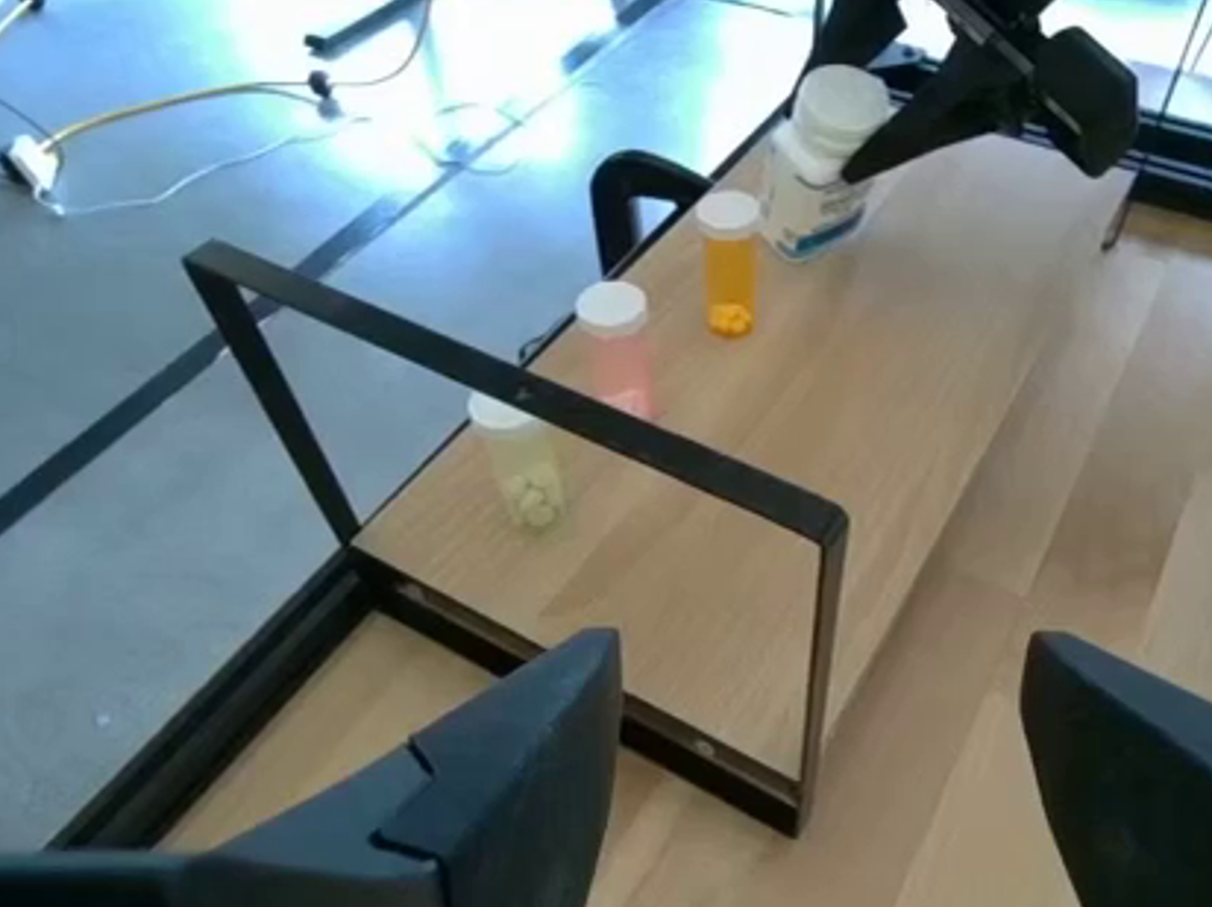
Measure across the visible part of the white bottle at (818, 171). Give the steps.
True span ≈ 8.7 cm
Endpoints: (794, 258), (847, 69)
Span in the image = √((847 − 794)² + (258 − 69)²) = 196 px
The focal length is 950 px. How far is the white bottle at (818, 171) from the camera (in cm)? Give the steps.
Depth = focal length × true span / span in the image = 950 × 8.7 / 196 = 42.2 cm
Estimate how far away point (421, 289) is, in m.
1.766
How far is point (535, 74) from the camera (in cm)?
226.5
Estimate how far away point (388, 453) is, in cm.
150.9
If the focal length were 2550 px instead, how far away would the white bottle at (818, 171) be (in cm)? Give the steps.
Depth = focal length × true span / span in the image = 2550 × 8.7 / 196 = 113.2 cm
